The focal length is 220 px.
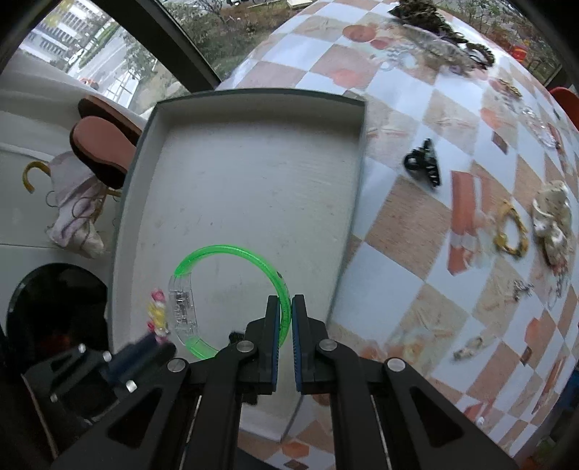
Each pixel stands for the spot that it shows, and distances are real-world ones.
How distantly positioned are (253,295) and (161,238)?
0.11 meters

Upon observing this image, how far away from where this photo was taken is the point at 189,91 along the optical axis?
1.799ft

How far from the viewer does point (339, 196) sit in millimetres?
168

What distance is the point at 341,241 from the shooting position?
6.55 inches

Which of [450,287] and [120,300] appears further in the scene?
[120,300]

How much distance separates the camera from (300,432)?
0.17 m

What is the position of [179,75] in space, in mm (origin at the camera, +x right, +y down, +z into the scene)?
(-313, -515, 464)

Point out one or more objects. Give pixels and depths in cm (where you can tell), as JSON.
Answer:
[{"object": "green plastic bangle", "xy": [217, 251]}, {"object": "checkered counter", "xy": [415, 231], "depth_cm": 15.7}]

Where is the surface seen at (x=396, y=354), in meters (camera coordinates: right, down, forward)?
(0.094, 0.091, 0.154)

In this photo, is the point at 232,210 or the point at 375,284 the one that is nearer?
the point at 375,284

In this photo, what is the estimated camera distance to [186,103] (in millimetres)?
174

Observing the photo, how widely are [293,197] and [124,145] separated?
0.43 meters

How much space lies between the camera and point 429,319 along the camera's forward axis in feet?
0.49

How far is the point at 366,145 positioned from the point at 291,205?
0.09 metres

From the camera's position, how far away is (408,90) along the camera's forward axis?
0.522ft

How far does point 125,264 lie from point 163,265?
0.171 feet

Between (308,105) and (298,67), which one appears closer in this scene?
(308,105)

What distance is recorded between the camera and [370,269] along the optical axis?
164mm
